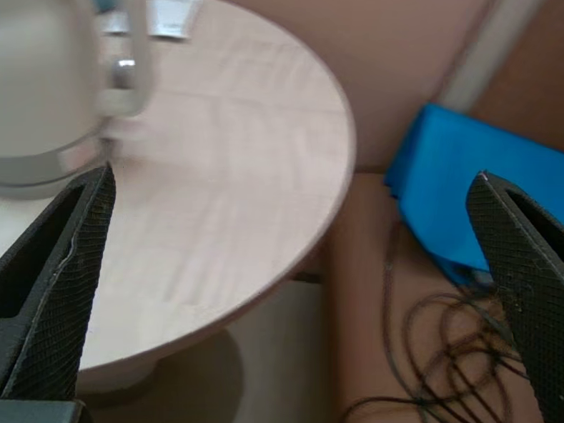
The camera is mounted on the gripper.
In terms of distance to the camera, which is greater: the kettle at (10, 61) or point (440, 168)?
point (440, 168)
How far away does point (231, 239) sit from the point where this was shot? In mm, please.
388 millimeters
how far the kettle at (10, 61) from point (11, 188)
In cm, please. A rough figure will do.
12 centimeters
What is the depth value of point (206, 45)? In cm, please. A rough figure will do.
56 centimeters
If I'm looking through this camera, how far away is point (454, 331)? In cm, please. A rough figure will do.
70 centimeters
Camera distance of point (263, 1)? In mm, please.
690 millimeters
